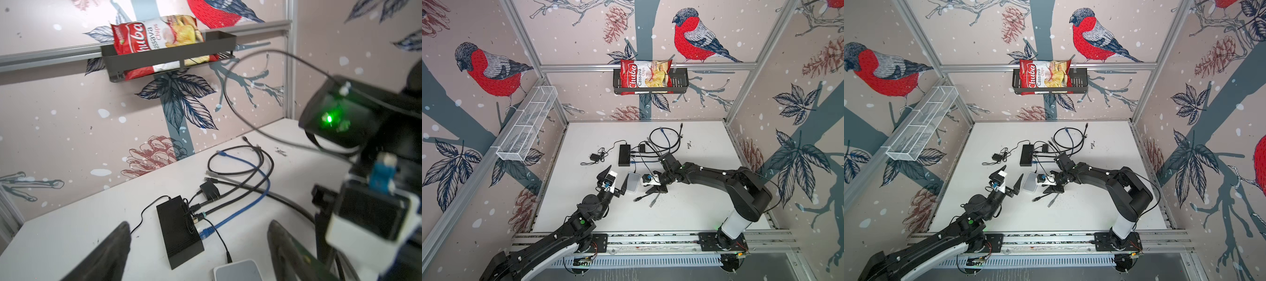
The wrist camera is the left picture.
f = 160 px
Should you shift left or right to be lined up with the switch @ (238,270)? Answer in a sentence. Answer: To bring the tool in line with the switch @ (238,270), nudge it right.
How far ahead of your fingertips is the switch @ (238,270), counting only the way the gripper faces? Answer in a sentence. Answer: Along where the gripper points, the separation between its tips and the switch @ (238,270) is 7.2 cm.
